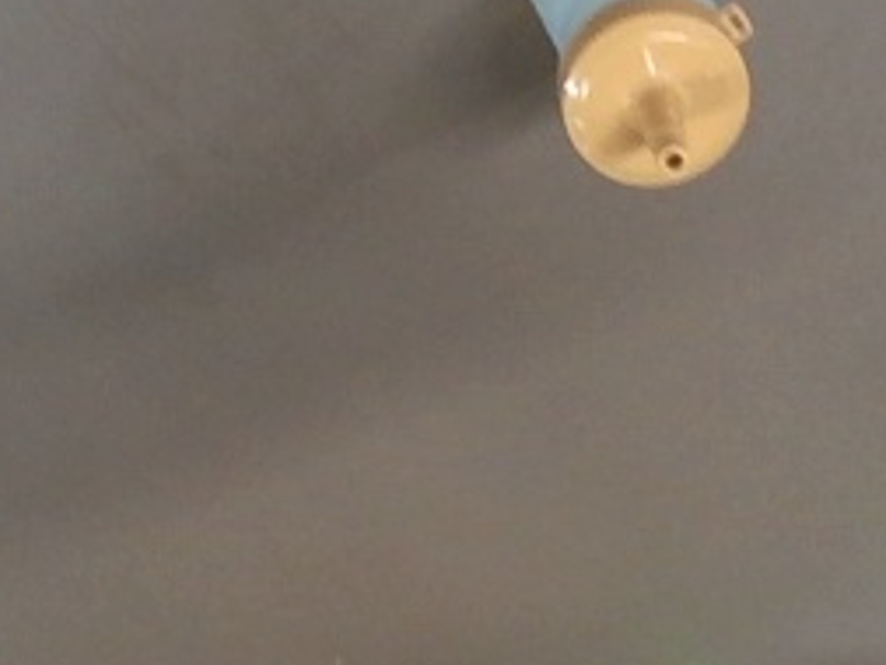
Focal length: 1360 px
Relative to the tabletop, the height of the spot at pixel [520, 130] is 0.0 cm.
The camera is 52.4 cm above the tabletop.
